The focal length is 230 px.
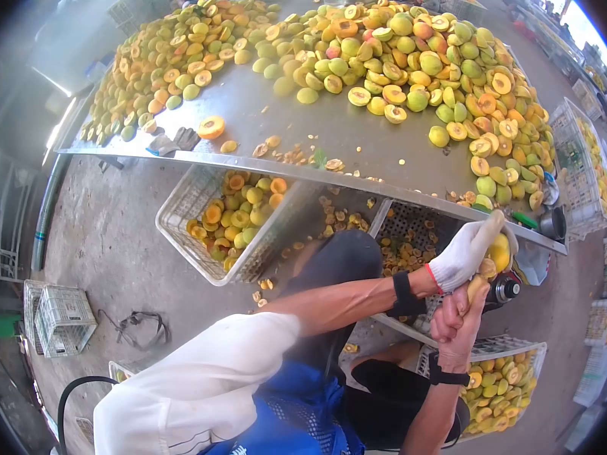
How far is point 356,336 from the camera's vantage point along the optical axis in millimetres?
799

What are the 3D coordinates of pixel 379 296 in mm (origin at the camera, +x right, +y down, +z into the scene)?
(105, 95, 300)

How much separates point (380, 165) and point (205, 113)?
0.536 metres

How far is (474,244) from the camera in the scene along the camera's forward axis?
239 mm

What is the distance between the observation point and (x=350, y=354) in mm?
771

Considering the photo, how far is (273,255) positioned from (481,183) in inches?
28.49

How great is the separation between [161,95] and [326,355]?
94.5 centimetres

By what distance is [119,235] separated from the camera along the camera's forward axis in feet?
3.384

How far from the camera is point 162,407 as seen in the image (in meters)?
0.098

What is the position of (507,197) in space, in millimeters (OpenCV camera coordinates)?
(549, -83, 443)

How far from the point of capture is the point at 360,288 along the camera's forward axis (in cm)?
30.9

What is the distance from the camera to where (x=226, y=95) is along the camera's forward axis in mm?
625

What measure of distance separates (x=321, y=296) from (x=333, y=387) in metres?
0.234

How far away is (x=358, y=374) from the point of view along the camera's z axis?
2.291ft

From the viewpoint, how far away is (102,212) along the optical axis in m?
1.090

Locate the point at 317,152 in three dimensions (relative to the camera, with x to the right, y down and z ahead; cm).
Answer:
(3.3, -17.2, 51.8)
